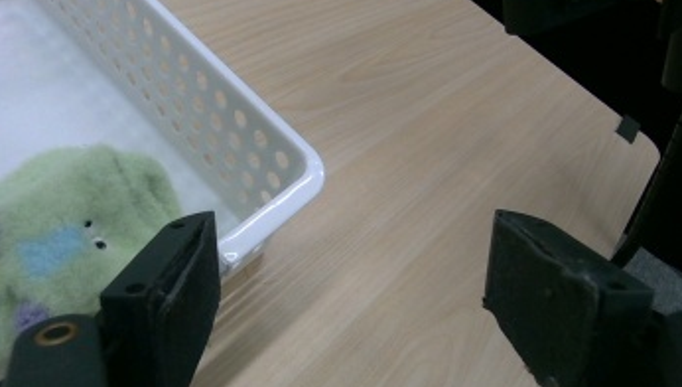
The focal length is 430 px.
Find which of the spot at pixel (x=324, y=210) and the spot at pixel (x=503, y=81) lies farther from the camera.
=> The spot at pixel (x=503, y=81)
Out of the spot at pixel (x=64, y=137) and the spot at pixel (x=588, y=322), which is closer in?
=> The spot at pixel (x=588, y=322)
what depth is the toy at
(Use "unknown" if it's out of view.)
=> ~16.1 cm
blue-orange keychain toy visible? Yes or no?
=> No
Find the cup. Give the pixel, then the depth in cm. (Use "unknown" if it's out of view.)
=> unknown
